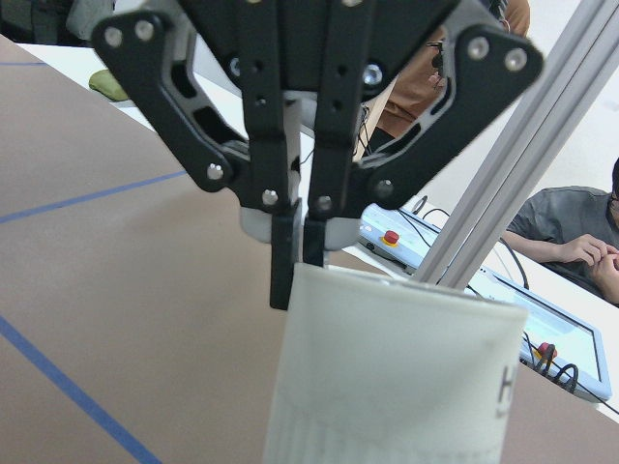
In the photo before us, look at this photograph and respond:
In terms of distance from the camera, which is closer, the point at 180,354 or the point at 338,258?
the point at 180,354

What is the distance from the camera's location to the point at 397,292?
0.113 meters

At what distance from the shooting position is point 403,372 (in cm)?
11.4

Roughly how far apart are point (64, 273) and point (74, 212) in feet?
0.352

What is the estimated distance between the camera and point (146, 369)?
37.1 centimetres

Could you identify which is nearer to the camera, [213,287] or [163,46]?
[163,46]

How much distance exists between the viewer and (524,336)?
0.789m

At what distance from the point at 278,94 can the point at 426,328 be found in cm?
7.2

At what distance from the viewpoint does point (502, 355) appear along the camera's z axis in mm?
115

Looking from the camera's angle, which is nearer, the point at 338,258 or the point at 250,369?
the point at 250,369

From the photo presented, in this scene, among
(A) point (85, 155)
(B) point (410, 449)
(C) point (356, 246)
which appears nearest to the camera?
(B) point (410, 449)

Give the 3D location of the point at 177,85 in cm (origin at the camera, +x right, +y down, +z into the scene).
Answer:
(-4.1, -4.5, 13.8)

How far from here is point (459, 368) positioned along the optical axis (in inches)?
4.45

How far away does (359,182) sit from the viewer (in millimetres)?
131

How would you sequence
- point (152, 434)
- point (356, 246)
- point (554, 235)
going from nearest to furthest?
point (152, 434) < point (356, 246) < point (554, 235)

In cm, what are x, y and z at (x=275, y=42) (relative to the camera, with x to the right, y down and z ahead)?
(-0.9, -4.7, 11.2)

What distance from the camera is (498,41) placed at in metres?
0.107

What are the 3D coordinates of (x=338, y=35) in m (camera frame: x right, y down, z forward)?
(0.007, -0.047, 0.108)

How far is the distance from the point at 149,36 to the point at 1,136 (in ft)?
1.933

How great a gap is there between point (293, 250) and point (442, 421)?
6.5 centimetres

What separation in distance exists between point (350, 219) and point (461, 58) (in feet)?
0.177

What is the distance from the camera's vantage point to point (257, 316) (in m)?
0.473

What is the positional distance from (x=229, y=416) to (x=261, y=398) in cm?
3.5
